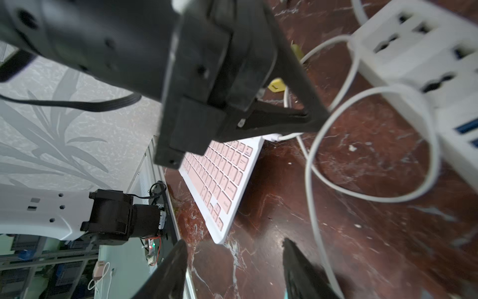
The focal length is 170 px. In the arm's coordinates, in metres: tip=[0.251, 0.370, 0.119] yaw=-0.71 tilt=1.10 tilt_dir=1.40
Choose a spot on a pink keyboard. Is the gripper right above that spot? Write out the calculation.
Pink keyboard: at (222, 176)
Going straight down, the gripper lands at: (312, 239)
Gap right in the picture ≈ -0.089 m
Gap up in the picture ≈ 0.068 m
Picture right, in the arm's axes = (cos(yaw), sin(yaw)) = (cos(-0.71), sin(-0.71)) = (0.758, -0.652)
Picture up, in the arm's axes = (-sin(yaw), cos(yaw)) = (0.652, 0.758)
Move = gap right × picture right + gap up × picture up = -0.089 × (0.758, -0.652) + 0.068 × (0.652, 0.758) = (-0.023, 0.110) m
Goal = tip + move = (0.251, 0.370) + (-0.023, 0.110) = (0.228, 0.480) m
Distance to move = √((-0.023)² + 0.110²) = 0.112 m
Lined up (within 0.02 m)? 0.112 ≥ 0.02, so no
